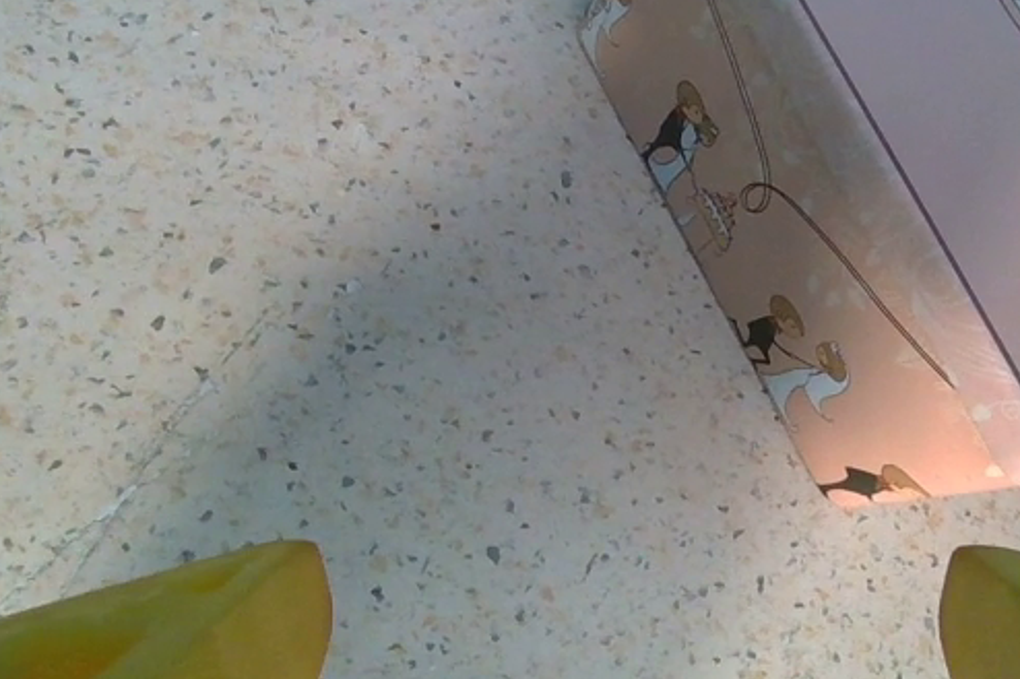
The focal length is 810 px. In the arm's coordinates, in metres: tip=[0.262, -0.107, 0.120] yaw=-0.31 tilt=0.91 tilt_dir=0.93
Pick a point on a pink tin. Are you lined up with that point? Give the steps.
Pink tin: pixel (952, 172)
Where the gripper would land, going straight down: (459, 595)
Offset right in the picture ≈ 0.081 m
Offset up in the picture ≈ 0.083 m
Picture right, in the arm's axes = (cos(yaw), sin(yaw)) = (cos(-0.31), sin(-0.31)) = (0.952, -0.305)
Picture up, in the arm's axes = (-sin(yaw), cos(yaw)) = (0.305, 0.952)
Move = offset right × picture right + offset up × picture up = 0.081 × (0.952, -0.305) + 0.083 × (0.305, 0.952) = (0.102, 0.054) m
Goal = tip + move = (0.262, -0.107) + (0.102, 0.054) = (0.364, -0.053) m
Distance to move = √(0.102² + 0.054²) = 0.115 m
Lined up (within 0.02 m)? 0.115 ≥ 0.02, so no
